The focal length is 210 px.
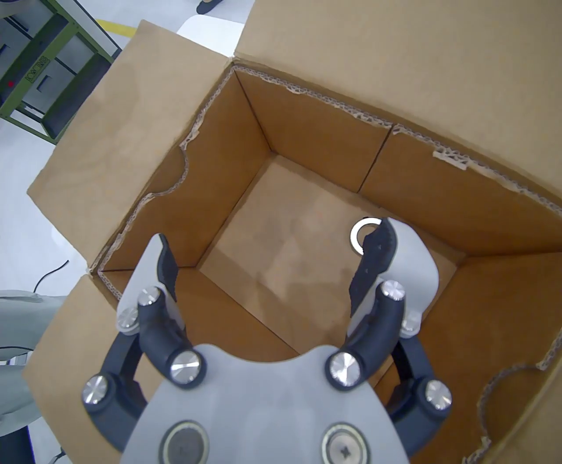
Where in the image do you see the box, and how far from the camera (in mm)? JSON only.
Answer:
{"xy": [124, 132], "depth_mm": 190}

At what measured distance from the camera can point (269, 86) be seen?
177mm

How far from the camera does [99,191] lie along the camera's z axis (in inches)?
7.37

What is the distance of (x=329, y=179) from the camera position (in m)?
0.292

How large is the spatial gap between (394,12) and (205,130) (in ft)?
0.557

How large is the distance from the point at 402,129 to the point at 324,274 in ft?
0.636

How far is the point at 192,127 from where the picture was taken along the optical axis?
0.612 ft

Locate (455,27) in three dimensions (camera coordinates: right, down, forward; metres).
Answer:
(0.114, -0.123, 0.113)

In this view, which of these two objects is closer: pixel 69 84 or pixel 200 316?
pixel 200 316

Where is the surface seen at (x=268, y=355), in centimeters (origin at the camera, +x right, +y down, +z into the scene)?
(-0.6, 14.6, 22.9)

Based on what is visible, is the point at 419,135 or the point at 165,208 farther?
the point at 165,208

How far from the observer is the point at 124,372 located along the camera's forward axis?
0.234 feet

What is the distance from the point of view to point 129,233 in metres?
0.187

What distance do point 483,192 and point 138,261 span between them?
304 mm

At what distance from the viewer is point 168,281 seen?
0.317 ft

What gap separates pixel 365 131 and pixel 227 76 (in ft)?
0.427

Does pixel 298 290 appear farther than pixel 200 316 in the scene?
Yes

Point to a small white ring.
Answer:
(361, 229)

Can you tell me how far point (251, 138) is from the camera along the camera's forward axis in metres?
0.261
